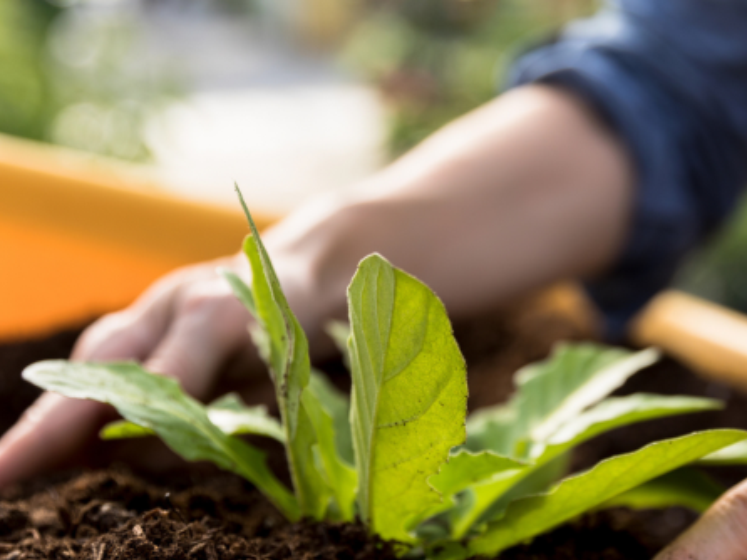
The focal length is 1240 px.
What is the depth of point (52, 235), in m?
0.635
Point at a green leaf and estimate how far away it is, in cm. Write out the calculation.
Location: (285, 369)
Edges: (238, 188), (319, 517)
Span in pixels = √((319 − 238)² + (517 − 188)²) = 339 px
Actual span ≈ 9.8 cm
Distance from the camera = focal length × actual span ÷ span in pixels = 1240 × 9.8 ÷ 339 = 35.8 cm
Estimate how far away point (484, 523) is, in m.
0.375
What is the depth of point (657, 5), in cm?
63.1
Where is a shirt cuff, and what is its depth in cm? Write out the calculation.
Location: (650, 161)
Edges: (587, 44), (657, 292)
Span in pixels = √((657 − 587)² + (292 − 44)²) = 258 px
Actual span ≈ 12.9 cm
Distance from the camera = focal length × actual span ÷ span in pixels = 1240 × 12.9 ÷ 258 = 62.0 cm
